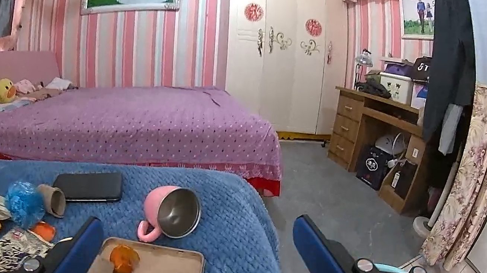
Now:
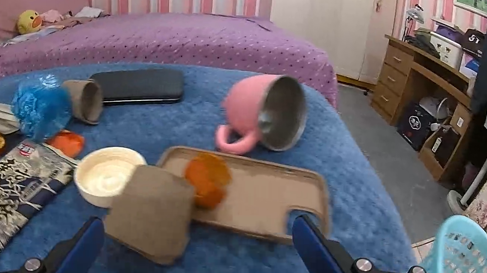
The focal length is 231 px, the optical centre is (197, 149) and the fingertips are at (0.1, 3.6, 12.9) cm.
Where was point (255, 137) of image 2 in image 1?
[159, 231]
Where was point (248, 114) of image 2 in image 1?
[154, 216]
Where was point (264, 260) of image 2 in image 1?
out of view
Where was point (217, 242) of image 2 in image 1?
out of view
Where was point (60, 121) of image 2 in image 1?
[38, 215]
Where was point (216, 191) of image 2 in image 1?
[127, 266]
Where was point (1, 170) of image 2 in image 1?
[2, 246]
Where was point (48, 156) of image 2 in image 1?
[33, 240]
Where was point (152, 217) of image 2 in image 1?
out of view
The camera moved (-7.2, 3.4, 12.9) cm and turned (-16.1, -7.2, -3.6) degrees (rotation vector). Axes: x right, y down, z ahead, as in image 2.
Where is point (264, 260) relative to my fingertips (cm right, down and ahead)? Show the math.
Same point in image 1: out of view, so can't triangulate
Depth ~ 13.6 cm
Right of the camera ~ 4.5 cm
Down from the camera ~ 7.4 cm
From the fingertips = (right, down, depth) - fingertips = (4.5, 7.4, 13.6) - (0.1, 3.6, 12.9) = (4.4, 3.8, 0.7) cm
If I closed now, would that point be between the fingertips? no
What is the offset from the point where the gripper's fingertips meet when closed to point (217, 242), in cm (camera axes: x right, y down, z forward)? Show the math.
Same point in image 1: out of view, so can't triangulate
Depth ~ 14.9 cm
Right of the camera ~ 1.4 cm
Down from the camera ~ 6.4 cm
From the fingertips = (right, down, depth) - fingertips = (1.4, 6.4, 14.9) - (0.1, 3.6, 12.9) = (1.3, 2.8, 2.0) cm
If I closed now, would that point be between the fingertips? no
